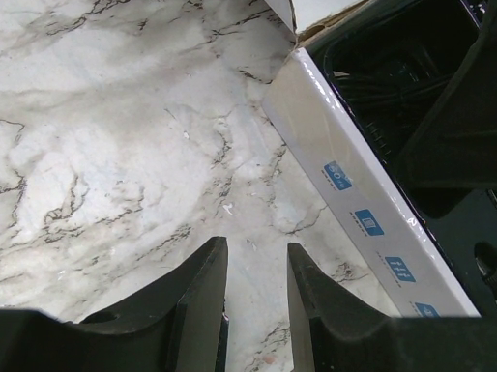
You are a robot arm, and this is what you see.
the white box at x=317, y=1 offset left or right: 28 millimeters right
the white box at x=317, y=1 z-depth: 170 millimeters
